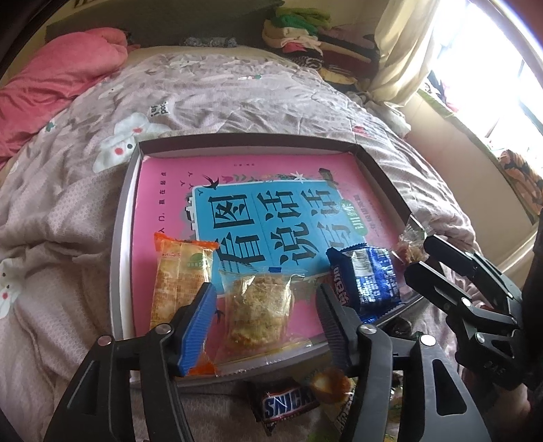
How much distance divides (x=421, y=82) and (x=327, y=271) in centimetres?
167.5

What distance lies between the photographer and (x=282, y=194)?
222 millimetres

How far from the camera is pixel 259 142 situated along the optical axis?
0.247 meters

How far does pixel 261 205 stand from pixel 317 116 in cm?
32.1

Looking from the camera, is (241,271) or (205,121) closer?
(241,271)

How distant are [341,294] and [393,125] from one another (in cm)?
140.0

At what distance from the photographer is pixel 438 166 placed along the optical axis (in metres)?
1.206

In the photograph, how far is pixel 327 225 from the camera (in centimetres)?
21.2

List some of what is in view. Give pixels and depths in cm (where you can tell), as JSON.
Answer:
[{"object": "blue cookie pack", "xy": [369, 275], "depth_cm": 15.7}, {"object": "orange cracker pack", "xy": [179, 275], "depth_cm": 12.5}, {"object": "shallow box", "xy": [125, 217], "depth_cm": 14.5}, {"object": "clear-wrapped pastry", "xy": [259, 312]}]

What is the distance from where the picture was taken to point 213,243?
0.154m

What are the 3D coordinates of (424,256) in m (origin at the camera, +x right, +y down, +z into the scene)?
(0.154, 0.033, 0.171)

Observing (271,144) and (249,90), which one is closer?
(271,144)

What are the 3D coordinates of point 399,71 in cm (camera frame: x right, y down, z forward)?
(97.7, -115.9, 110.8)

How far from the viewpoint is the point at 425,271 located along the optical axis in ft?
0.354

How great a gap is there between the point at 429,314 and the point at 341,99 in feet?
2.231

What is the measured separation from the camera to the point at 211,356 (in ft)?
0.342

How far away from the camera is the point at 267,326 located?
0.117 meters

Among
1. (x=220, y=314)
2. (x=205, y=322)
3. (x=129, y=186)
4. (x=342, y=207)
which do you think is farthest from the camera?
(x=342, y=207)
